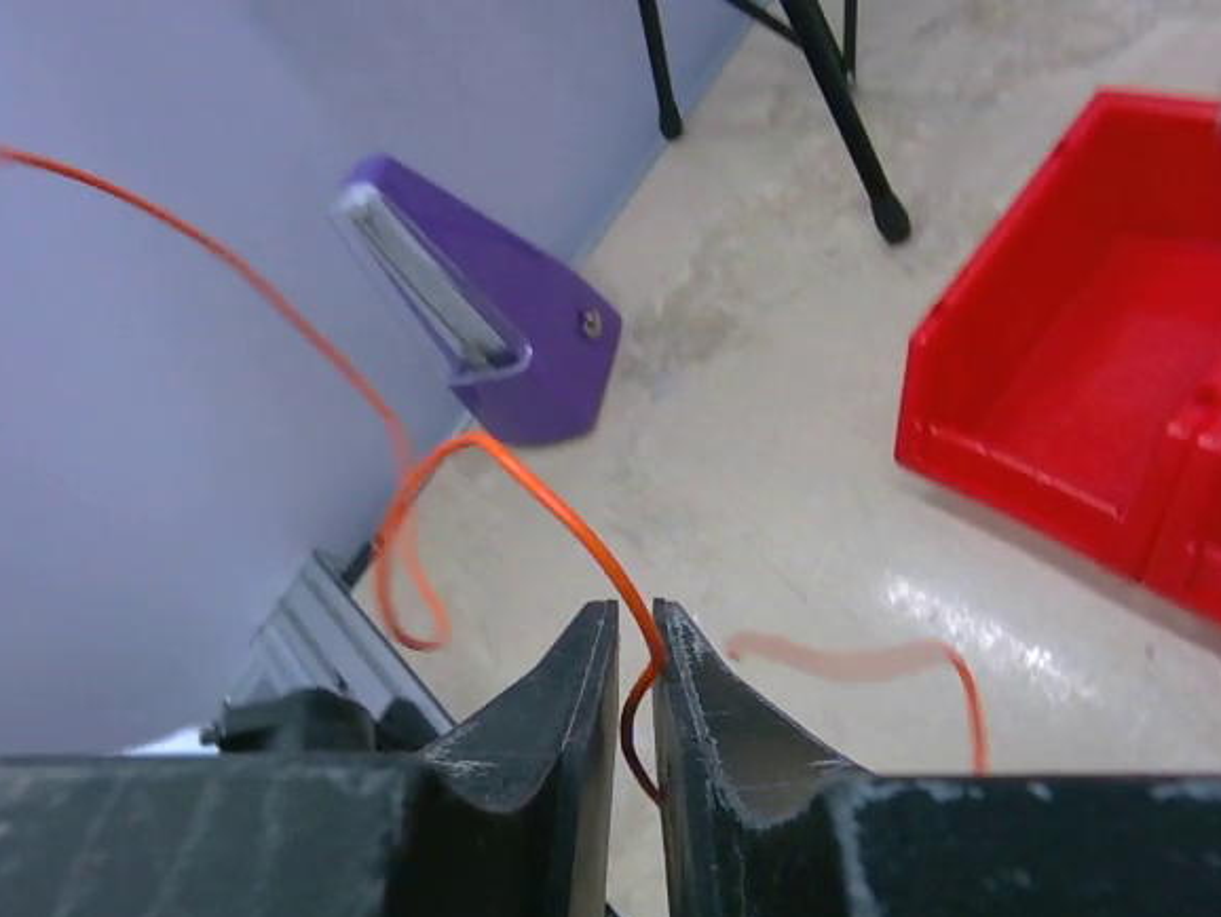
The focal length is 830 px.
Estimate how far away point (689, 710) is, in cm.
9.2
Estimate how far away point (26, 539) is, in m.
0.553
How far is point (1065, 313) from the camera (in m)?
0.409
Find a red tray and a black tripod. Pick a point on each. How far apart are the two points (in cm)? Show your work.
Red tray: pixel (1078, 358), depth ≈ 39.8 cm
Black tripod: pixel (812, 32), depth ≈ 43.2 cm
Offset in the image plane ≈ 21.5 cm
Depth offset = 43.2 - 39.8 = 3.4 cm
Distance = √(offset in the image plane² + depth offset²) = √(21.5² + 3.4²) = 21.8 cm
